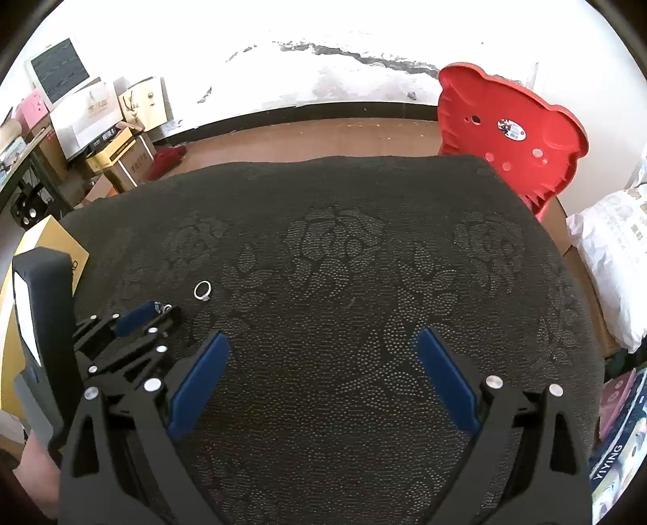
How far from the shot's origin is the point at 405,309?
18.9 centimetres

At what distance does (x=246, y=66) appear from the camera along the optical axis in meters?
1.00

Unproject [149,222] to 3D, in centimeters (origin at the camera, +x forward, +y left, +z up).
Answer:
(28.8, 25.3, 6.0)

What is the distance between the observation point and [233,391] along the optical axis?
0.544 ft

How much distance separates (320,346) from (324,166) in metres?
0.22

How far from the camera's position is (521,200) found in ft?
0.80

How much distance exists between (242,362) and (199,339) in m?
0.05

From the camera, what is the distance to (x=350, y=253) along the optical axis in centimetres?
22.4

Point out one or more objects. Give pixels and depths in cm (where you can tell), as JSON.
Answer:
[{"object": "red bear-shaped chair", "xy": [514, 133], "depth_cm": 31.5}, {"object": "white bag", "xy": [615, 259]}]

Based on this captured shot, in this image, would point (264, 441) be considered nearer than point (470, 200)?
Yes

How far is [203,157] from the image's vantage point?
1.26 metres

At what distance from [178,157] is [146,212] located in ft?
4.16

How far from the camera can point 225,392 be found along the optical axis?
0.17 m

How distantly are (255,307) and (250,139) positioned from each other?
4.503 feet

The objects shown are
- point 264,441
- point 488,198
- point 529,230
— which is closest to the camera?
point 264,441

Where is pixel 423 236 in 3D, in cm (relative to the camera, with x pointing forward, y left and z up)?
(22.6, -9.5, 2.8)

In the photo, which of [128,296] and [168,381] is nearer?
[168,381]

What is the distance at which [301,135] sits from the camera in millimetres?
1225
